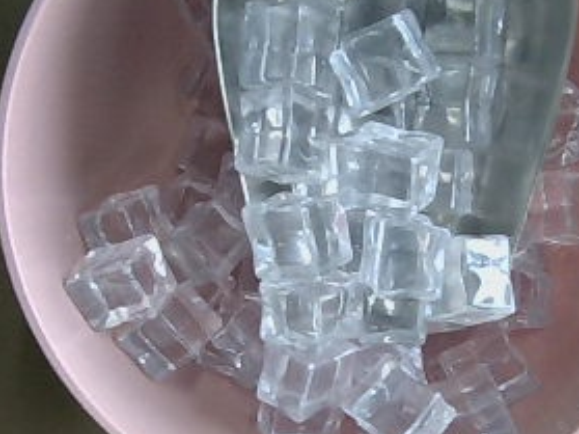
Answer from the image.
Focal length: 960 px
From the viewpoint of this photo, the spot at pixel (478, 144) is 0.28 m away.
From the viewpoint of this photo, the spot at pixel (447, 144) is 0.28 m away.
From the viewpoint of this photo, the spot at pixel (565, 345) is 0.31 m away.
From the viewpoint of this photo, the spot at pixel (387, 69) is 0.27 m away.
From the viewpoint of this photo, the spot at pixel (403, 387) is 0.27 m away.
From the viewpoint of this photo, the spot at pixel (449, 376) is 0.30 m away.
